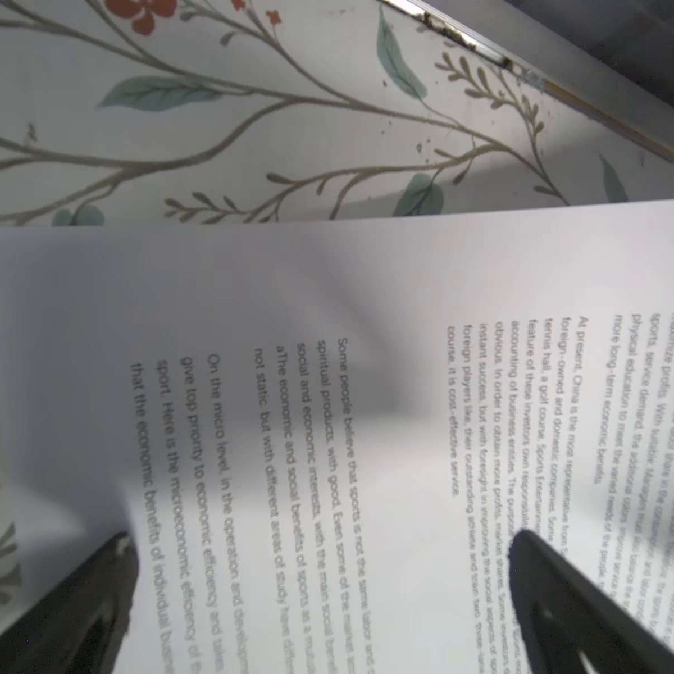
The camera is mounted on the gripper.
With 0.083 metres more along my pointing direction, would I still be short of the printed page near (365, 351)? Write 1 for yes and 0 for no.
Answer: 0
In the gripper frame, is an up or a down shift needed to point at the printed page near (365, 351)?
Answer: up
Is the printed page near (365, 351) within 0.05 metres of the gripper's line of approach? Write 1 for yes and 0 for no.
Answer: 1
